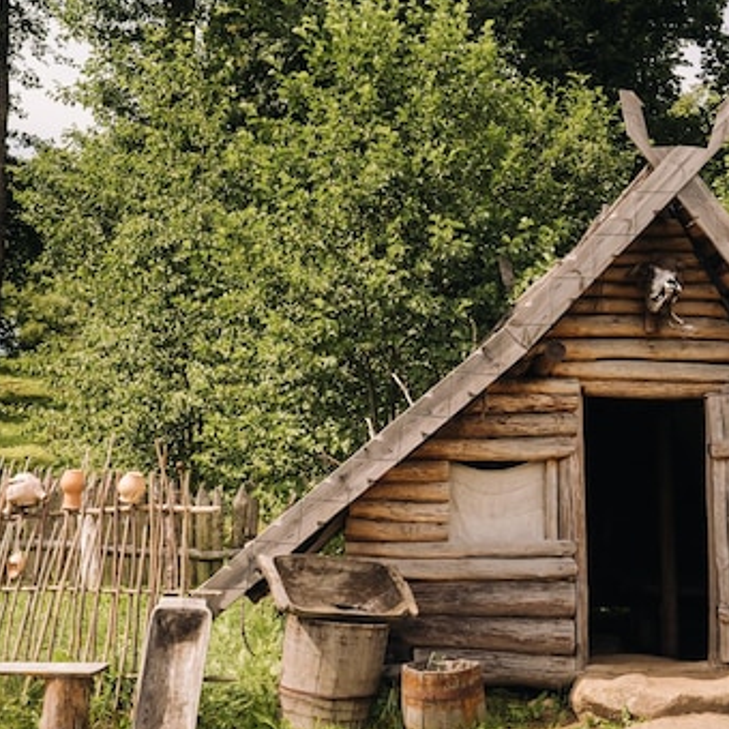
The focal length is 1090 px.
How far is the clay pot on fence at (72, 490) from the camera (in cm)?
868.8
